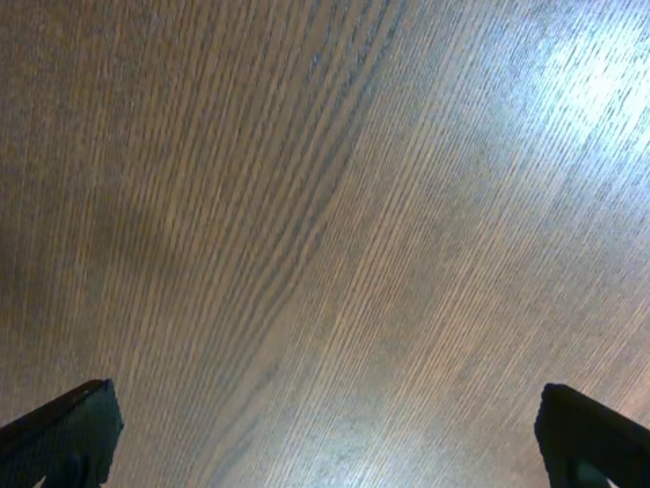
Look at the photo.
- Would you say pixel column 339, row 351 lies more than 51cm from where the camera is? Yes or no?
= no
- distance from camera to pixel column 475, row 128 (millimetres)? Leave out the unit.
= 183
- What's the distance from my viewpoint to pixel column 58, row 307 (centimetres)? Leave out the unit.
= 18.8
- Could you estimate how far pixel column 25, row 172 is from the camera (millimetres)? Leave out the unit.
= 165
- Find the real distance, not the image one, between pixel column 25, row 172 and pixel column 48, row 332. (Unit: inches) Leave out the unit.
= 2.8
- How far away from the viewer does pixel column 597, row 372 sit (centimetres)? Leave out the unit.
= 25.1
